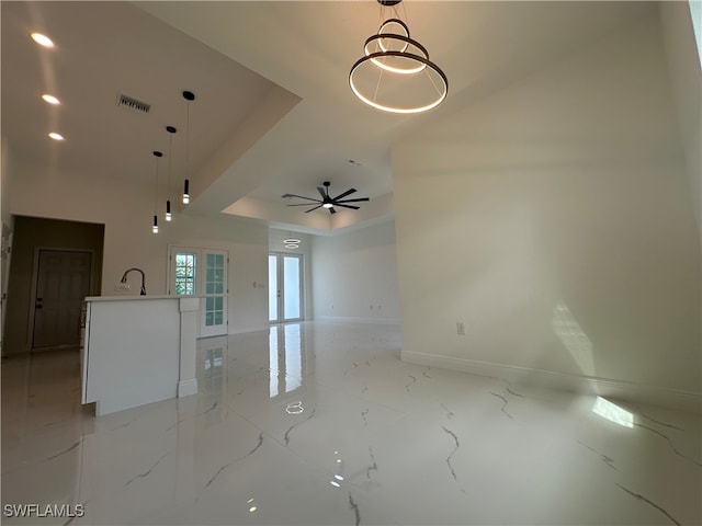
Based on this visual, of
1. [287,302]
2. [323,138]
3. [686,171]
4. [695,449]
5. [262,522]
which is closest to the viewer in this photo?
[262,522]

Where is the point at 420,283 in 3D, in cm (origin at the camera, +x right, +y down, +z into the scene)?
(86, 25, 345)

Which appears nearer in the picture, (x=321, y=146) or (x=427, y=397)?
(x=427, y=397)

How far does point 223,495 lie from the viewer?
4.19 ft

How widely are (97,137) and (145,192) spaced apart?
1791 millimetres

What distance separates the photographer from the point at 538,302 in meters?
2.59

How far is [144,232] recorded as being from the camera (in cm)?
553

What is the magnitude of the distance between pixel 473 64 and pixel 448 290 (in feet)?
7.25

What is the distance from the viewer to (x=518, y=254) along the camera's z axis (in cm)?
273

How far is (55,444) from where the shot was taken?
5.81 ft

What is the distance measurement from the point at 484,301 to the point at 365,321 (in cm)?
541

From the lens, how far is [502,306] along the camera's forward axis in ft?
9.20

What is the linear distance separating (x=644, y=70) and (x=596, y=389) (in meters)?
2.53

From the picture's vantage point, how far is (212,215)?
6.32 meters

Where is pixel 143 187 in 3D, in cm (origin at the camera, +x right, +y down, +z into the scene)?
(-416, -150, 561)

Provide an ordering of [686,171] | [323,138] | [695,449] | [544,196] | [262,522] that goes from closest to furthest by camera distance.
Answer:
1. [262,522]
2. [695,449]
3. [686,171]
4. [544,196]
5. [323,138]

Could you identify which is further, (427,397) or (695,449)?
(427,397)

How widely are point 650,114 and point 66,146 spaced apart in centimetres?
680

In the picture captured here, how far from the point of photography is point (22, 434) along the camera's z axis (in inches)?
74.8

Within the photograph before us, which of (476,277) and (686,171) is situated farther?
(476,277)

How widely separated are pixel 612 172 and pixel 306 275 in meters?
8.41

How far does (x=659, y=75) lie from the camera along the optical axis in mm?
2096

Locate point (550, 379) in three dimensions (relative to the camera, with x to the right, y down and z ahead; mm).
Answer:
(1761, 1033, 2482)
